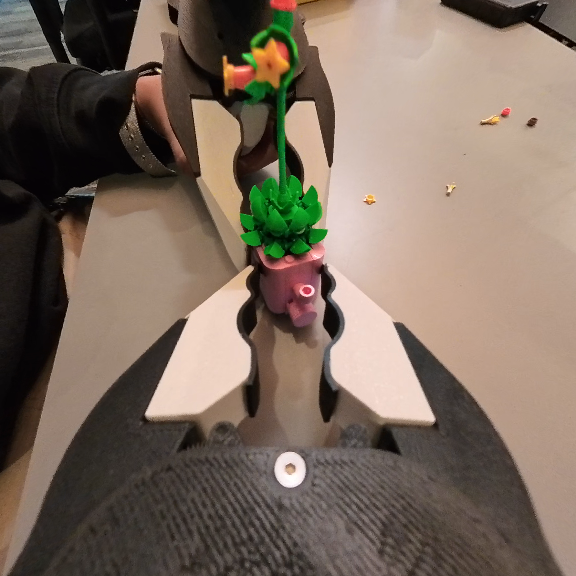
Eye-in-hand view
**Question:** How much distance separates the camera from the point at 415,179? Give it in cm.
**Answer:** It's 23.7 centimeters away.

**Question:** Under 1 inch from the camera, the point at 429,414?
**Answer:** no

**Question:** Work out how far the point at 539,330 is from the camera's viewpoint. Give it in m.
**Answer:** 0.163 meters.

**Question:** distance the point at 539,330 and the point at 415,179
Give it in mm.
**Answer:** Best guess: 152 millimeters.

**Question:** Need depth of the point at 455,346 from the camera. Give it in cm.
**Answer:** The depth is 16.3 centimeters.

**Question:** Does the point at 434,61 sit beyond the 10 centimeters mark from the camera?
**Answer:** yes

